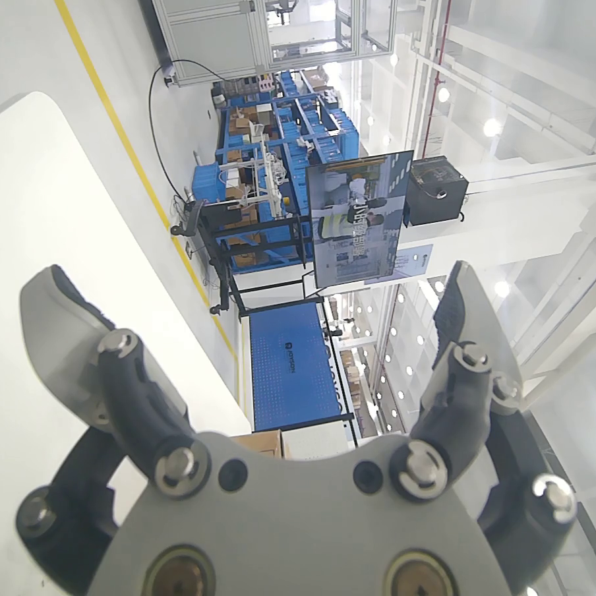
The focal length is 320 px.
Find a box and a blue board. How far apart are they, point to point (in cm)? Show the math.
Box: at (264, 442), depth ≈ 38.1 cm
Blue board: at (290, 370), depth ≈ 367.4 cm
Offset in the image plane ≈ 113.2 cm
Depth offset = 367.4 - 38.1 = 329.3 cm
Distance = √(offset in the image plane² + depth offset²) = √(113.2² + 329.3²) = 348.2 cm
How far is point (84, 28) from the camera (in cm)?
147.5
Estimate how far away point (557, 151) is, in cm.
385.9
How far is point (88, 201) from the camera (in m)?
0.32
